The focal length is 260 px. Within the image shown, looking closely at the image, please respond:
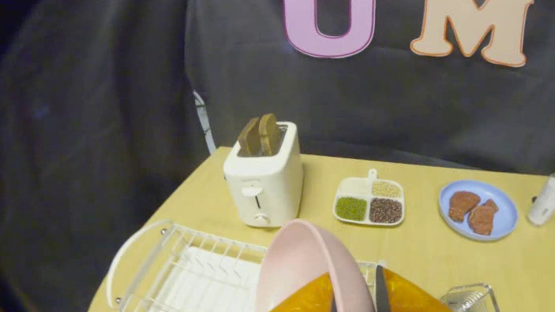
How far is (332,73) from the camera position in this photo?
748 millimetres

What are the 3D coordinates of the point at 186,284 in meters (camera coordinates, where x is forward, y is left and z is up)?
(0.413, 0.196, -0.263)

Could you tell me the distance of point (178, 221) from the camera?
0.587 meters

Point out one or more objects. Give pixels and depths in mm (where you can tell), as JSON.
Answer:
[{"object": "white wire dish rack", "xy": [171, 271]}, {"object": "counter", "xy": [549, 271], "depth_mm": 234}, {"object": "toaster", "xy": [264, 181], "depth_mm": 469}, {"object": "small wire basket", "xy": [474, 303]}]

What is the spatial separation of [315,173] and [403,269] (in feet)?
1.247

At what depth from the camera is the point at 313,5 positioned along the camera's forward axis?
2.147 feet

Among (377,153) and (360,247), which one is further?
(377,153)

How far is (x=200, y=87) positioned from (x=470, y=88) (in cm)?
91.4

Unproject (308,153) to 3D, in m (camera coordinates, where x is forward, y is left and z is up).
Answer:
(0.948, -0.112, 0.012)

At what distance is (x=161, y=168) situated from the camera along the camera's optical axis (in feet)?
2.859

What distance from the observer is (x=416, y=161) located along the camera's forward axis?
2.503ft

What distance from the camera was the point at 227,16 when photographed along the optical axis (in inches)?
30.12

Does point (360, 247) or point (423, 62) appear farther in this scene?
point (423, 62)

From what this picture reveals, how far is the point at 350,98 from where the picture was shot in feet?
2.504

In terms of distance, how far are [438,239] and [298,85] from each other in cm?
66.3

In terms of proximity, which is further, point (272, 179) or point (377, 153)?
point (377, 153)

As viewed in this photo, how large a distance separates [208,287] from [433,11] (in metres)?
0.901

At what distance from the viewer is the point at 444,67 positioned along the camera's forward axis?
57.0cm
